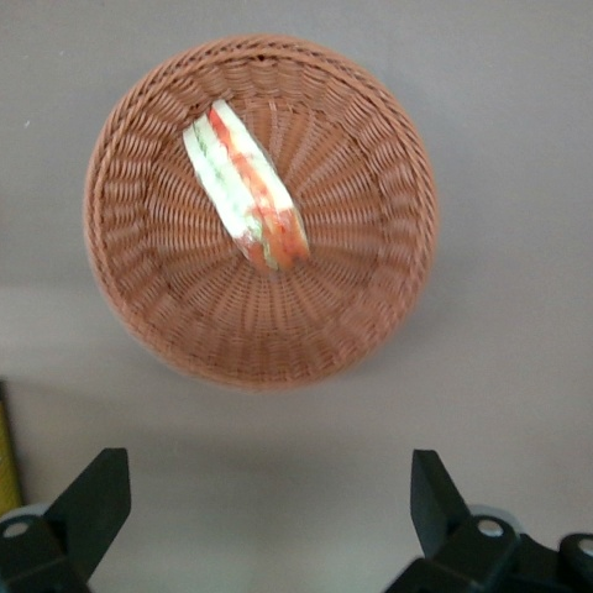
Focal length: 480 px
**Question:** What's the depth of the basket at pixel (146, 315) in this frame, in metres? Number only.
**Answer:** 0.429

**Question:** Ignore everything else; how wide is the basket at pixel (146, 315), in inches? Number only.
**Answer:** 11.5

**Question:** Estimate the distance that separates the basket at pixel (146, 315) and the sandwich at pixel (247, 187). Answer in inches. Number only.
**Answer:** 6.4

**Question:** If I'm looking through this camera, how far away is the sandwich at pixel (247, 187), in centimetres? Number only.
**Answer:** 34.7

